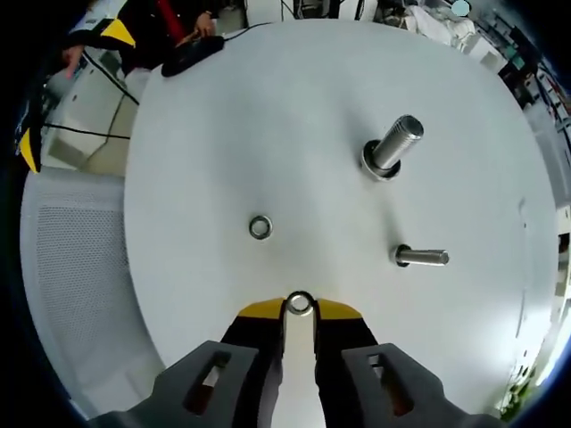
1. Check whether the counter seen at (197, 133) lies at a greater depth than the matching large bolt seen at (393, 146).
1: No
2: Yes
2
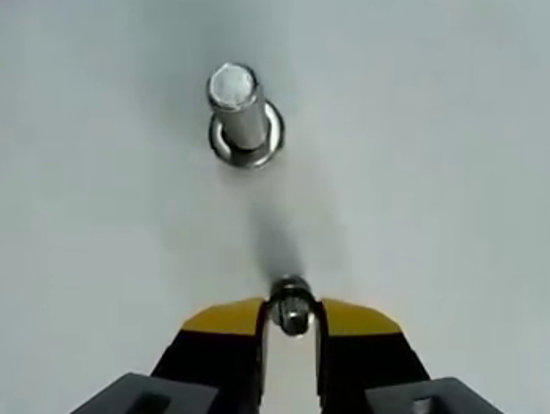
2. Check whether point (541, 303) lies at a greater depth than the large upright bolt seen at (242, 115).
1: No
2: Yes
2
